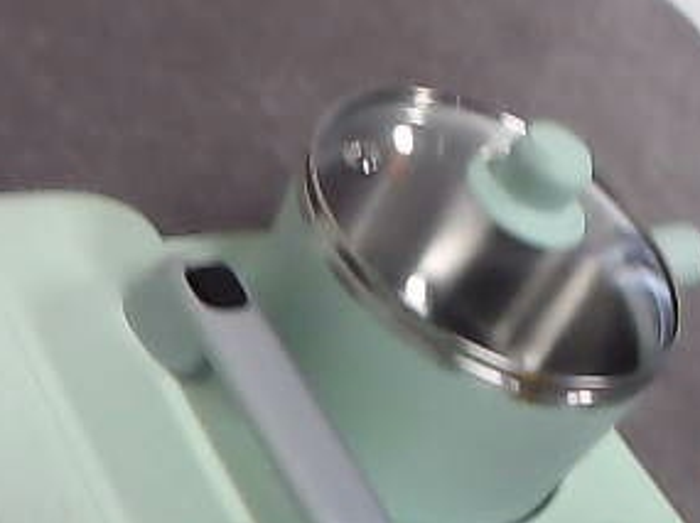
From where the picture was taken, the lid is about 38.2 centimetres away.
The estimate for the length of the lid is 15.1 centimetres.
